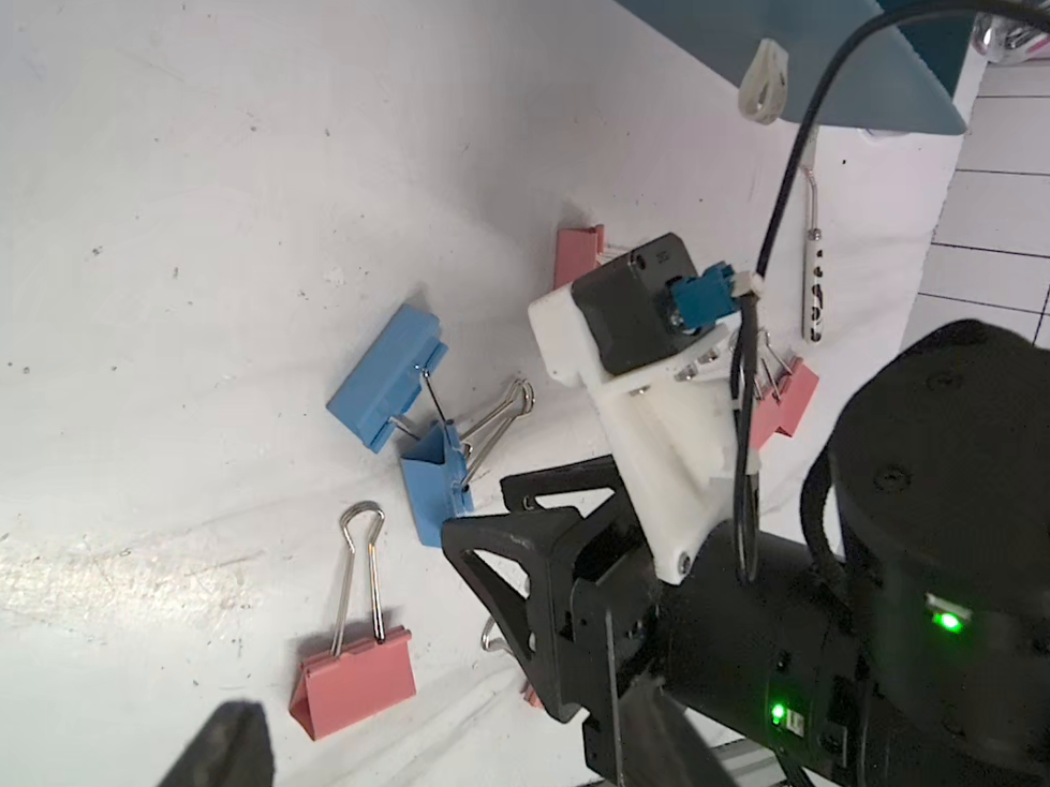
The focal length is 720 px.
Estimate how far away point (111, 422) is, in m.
0.22
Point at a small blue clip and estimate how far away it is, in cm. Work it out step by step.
Location: (380, 391)
Edges: (350, 431), (435, 316)
Size in the image = √((435 - 350)² + (431 - 316)²) = 143 px
True size ≈ 5.3 cm
Distance from the camera = focal length · true size / size in the image = 720 · 5.3 / 143 = 26.7 cm
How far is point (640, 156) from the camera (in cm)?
38.0
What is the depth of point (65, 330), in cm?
21.0
